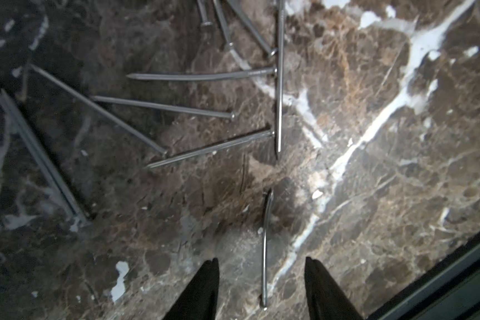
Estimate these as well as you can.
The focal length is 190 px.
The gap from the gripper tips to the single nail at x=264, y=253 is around 0.024 m.
